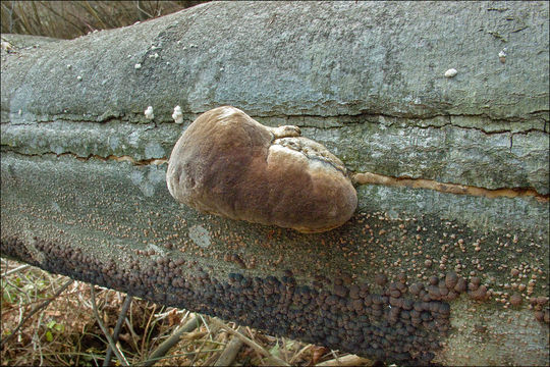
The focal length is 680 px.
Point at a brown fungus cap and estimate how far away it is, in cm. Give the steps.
Pixel: (260, 173)
Opposite edges: (172, 151), (355, 202)
Size in the image = √((355 - 172)² + (202 - 151)²) = 190 px
Actual size ≈ 12.5 cm
Distance from the camera = focal length · actual size / size in the image = 680 · 12.5 / 190 = 44.7 cm
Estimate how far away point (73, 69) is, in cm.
65.2
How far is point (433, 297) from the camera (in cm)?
48.2
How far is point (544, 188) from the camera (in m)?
0.43
